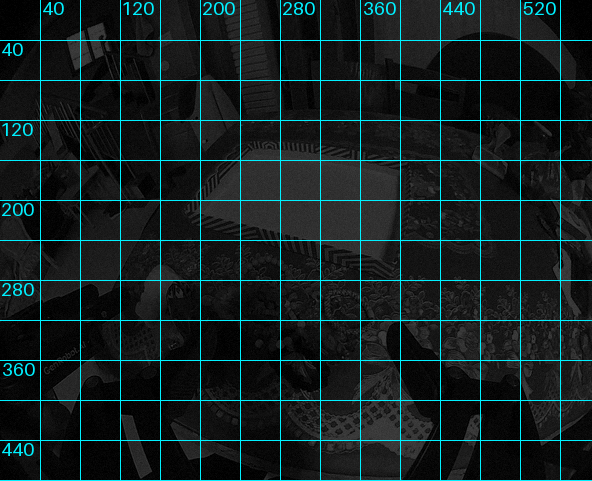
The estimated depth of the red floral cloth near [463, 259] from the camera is 27.1 centimeters.
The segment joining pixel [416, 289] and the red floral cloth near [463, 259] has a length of 10.2 centimeters.
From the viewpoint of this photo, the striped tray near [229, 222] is 30.3 centimeters away.
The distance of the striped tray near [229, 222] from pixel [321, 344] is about 19.9 centimeters.
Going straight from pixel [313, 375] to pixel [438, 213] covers 31.3 centimeters.
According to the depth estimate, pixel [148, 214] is 165.5 centimeters from the camera.
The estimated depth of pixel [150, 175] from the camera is 181.8 centimeters.
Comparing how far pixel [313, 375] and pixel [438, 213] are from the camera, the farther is pixel [438, 213].
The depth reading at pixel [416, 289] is 25.8 centimeters.
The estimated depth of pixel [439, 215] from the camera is 32.2 centimeters.
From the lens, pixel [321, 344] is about 23.8 centimeters away.
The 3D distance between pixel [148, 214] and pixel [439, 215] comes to 206.6 centimeters.
